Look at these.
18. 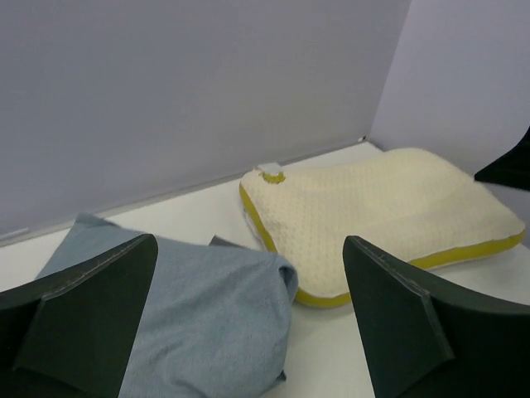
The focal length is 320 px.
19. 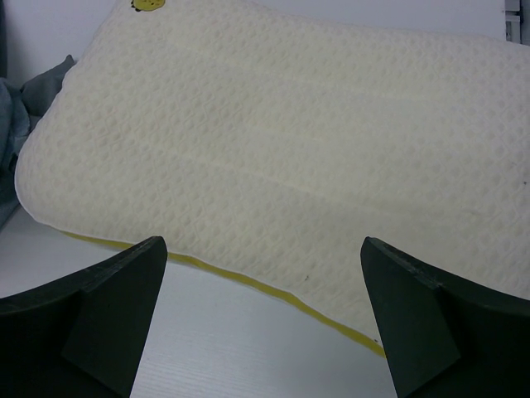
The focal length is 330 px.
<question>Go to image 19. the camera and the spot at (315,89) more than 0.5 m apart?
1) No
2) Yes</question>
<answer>1) No</answer>
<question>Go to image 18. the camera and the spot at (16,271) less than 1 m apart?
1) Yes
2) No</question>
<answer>1) Yes</answer>
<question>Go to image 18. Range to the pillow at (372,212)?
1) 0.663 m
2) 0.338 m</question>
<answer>1) 0.663 m</answer>
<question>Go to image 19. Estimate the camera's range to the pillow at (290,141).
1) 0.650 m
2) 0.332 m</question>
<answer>2) 0.332 m</answer>
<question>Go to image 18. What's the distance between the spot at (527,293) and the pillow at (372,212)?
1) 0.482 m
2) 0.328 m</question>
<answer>2) 0.328 m</answer>
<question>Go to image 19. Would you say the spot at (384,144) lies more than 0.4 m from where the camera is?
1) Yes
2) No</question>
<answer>2) No</answer>
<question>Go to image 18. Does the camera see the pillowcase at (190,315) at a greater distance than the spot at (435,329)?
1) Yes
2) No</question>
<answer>1) Yes</answer>
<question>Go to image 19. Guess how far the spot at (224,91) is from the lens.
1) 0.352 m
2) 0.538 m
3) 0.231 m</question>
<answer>1) 0.352 m</answer>
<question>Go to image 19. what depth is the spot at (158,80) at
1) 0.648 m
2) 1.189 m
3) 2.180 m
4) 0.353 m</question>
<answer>4) 0.353 m</answer>
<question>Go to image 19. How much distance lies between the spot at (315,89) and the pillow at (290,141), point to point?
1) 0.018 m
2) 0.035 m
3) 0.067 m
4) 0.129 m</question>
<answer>3) 0.067 m</answer>
